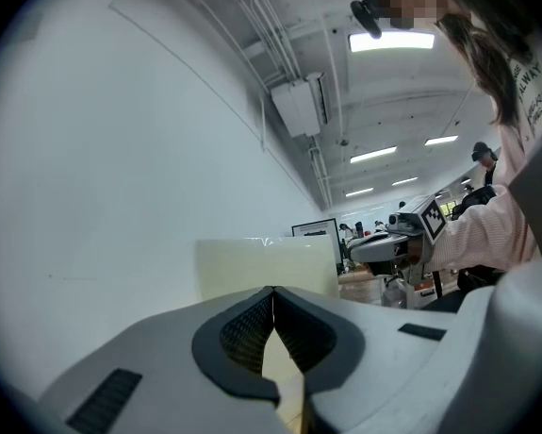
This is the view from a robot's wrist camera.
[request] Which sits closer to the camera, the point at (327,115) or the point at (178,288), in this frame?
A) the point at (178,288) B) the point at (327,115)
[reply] A) the point at (178,288)
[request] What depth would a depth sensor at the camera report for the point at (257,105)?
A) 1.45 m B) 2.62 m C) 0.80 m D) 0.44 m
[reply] A) 1.45 m
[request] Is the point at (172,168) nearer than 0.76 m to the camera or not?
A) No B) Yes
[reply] B) Yes
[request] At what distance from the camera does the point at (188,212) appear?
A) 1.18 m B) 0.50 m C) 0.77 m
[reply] B) 0.50 m
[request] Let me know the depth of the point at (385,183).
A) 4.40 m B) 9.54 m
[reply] A) 4.40 m
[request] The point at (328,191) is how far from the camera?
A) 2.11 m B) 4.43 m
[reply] B) 4.43 m
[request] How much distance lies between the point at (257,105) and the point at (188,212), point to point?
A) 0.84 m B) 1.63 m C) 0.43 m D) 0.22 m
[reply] B) 1.63 m
